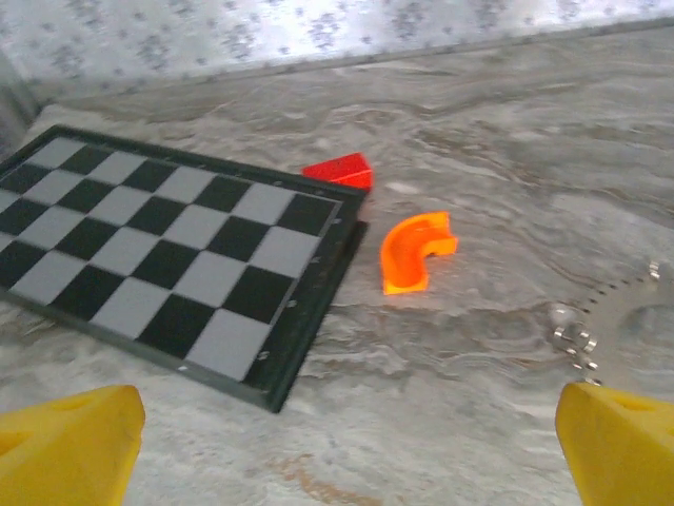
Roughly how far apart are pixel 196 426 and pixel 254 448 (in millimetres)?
43

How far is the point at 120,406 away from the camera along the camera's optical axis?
86mm

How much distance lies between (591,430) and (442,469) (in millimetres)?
188

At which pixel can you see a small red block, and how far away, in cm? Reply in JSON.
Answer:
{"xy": [339, 170], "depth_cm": 37.8}

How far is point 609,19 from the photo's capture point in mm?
591

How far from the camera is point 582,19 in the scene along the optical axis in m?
0.587

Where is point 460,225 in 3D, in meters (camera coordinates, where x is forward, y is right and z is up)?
(0.365, 0.105, 0.025)

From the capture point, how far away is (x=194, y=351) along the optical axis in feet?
0.850

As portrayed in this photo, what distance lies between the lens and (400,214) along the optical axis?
1.239 feet

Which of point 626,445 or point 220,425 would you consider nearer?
point 626,445

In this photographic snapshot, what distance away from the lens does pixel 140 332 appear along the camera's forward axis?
27.0 cm

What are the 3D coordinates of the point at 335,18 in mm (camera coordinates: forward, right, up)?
(549, -9, 315)

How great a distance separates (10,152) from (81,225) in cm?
31.4

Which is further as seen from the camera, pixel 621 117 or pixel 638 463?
pixel 621 117

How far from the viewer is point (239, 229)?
32.4 cm

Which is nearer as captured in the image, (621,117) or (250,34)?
(621,117)

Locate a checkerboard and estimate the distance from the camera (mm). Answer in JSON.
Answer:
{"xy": [158, 253], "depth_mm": 314}

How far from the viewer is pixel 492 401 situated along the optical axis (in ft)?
0.876

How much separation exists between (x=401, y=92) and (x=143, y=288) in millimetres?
380
